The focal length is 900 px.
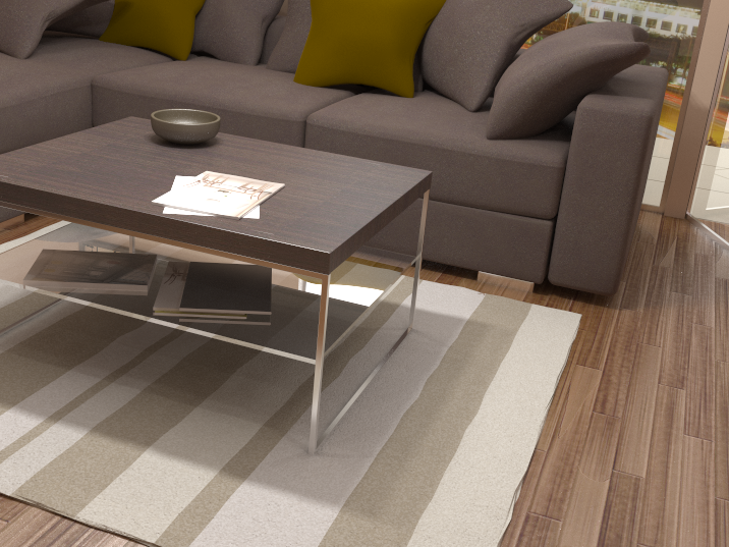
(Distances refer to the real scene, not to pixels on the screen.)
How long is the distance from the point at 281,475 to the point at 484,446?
56cm

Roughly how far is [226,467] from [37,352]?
31.8 inches

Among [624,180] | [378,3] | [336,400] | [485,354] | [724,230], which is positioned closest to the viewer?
[336,400]

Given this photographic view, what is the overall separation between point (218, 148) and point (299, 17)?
159 cm

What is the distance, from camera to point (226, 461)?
224 cm

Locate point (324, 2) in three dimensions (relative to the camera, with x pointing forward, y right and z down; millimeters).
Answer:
(3987, -179, -1203)

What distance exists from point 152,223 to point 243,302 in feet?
1.16

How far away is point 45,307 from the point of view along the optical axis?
2.94 meters

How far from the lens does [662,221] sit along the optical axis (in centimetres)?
450

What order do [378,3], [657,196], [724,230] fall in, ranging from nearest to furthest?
[378,3] → [724,230] → [657,196]

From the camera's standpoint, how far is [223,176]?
2559mm

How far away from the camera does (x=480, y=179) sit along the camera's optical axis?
11.0 feet

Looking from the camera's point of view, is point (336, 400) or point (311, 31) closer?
point (336, 400)

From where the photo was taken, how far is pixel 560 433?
2527 mm

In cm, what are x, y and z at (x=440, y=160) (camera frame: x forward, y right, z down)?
(338, 28, -42)

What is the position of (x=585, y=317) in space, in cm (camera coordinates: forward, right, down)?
(330, 81, 16)

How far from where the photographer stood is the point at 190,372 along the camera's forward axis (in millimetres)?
2638

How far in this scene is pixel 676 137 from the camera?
4.49 m

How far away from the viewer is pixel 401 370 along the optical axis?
278cm

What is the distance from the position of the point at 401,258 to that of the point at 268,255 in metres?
0.85

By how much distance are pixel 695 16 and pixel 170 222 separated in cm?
312

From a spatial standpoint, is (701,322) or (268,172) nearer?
(268,172)

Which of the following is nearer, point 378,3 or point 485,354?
point 485,354
